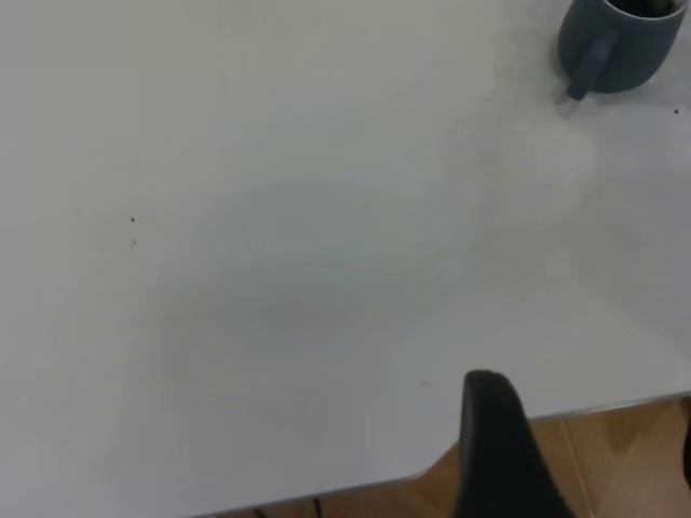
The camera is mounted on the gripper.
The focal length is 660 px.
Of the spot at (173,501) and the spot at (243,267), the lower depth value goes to the spot at (173,501).
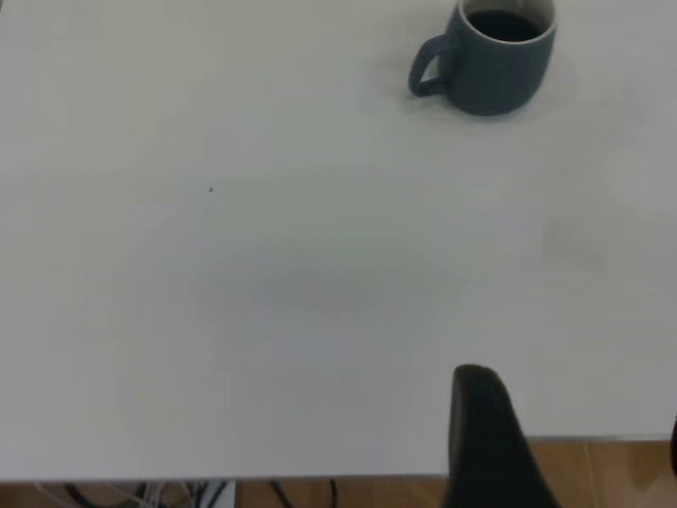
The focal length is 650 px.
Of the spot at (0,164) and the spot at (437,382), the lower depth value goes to the spot at (437,382).
